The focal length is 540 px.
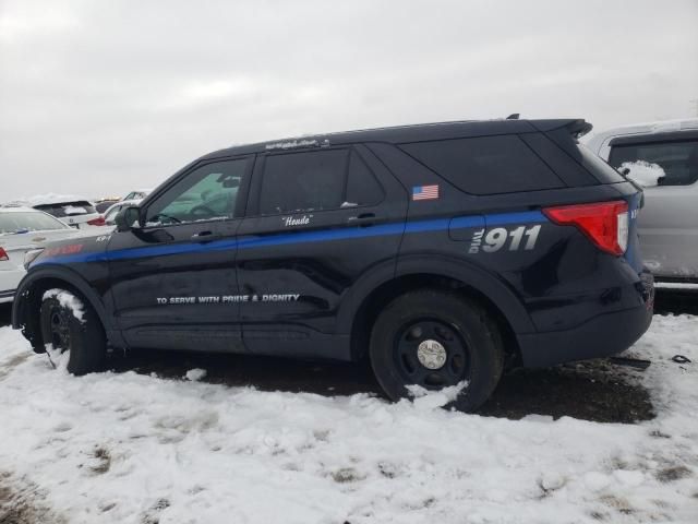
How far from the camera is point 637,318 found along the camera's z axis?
119 inches

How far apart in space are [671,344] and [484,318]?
2180mm

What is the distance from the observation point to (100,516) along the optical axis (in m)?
2.53

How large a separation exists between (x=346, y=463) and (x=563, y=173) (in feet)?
6.62

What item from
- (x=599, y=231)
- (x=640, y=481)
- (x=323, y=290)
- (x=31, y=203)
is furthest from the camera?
(x=31, y=203)

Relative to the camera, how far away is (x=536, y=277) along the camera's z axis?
3.03 metres

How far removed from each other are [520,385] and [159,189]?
3.06 metres

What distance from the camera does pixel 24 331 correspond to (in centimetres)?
480

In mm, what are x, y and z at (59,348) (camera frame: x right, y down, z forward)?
(-2543, 762, 4723)

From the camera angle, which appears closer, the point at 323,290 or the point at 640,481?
the point at 640,481

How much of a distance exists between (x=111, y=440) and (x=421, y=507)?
1.99m

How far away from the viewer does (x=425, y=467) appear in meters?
2.73

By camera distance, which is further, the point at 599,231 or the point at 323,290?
the point at 323,290

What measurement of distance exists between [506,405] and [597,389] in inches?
27.0

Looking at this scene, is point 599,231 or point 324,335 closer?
point 599,231

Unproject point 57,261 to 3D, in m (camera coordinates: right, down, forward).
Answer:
(-2.47, 0.00, 4.54)

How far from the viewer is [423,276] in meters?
3.35

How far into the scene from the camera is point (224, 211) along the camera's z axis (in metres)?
3.90

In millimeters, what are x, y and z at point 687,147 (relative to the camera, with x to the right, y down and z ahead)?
(3189, -1073, 5062)

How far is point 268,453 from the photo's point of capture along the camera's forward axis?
3008mm

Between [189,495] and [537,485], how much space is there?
1.67 meters

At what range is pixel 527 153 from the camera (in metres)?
3.17

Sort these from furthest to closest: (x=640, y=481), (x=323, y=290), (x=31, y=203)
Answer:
(x=31, y=203)
(x=323, y=290)
(x=640, y=481)
